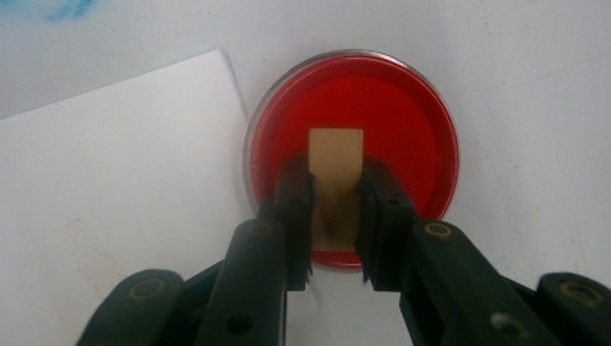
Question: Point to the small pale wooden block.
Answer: <336, 163>

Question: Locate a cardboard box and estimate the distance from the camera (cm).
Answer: cardboard box not found

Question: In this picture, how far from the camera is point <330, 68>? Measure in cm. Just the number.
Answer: 10.6

